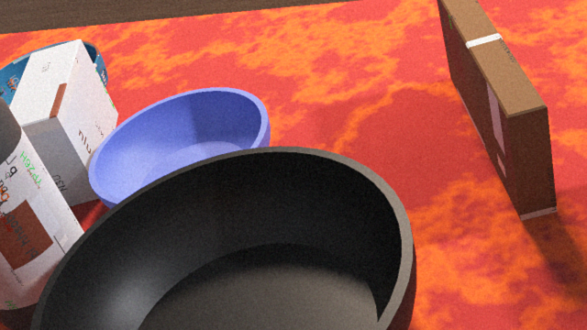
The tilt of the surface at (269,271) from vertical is 90 deg.
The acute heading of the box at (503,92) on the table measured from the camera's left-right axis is 85 deg.
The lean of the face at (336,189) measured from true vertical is 13 deg.
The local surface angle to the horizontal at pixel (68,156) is 90 deg.
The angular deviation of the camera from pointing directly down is 54 deg.
